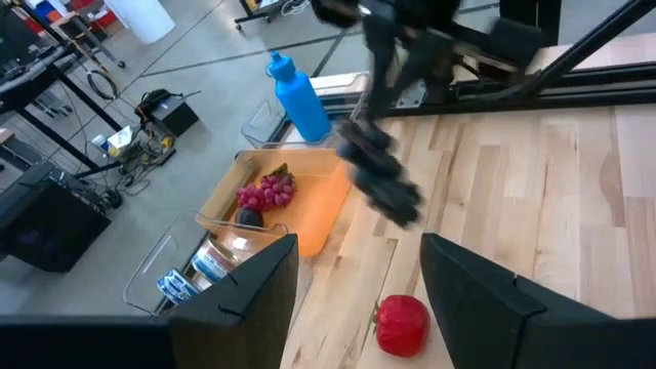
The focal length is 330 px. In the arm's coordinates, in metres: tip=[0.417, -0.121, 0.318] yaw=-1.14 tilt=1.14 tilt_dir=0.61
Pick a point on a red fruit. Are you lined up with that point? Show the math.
Red fruit: at (402, 317)
Going straight down, the gripper lands: below the picture
Offset right in the picture: about -0.035 m
Offset up in the picture: about 0.086 m
Picture right, in the arm's axes = (cos(yaw), sin(yaw)) = (cos(-1.14), sin(-1.14)) = (0.418, -0.909)
Picture up, in the arm's axes = (-sin(yaw), cos(yaw)) = (0.909, 0.418)
Move = offset right * picture right + offset up * picture up = -0.035 * (0.418, -0.909) + 0.086 * (0.909, 0.418) = (0.064, 0.068) m
New position = tip + move = (0.417, -0.121) + (0.064, 0.068) = (0.481, -0.053) m
Distance to move = sqrt(0.064^2 + 0.068^2) = 0.093 m
Lined up (within 0.02 m)? 0.093 >= 0.02, so no
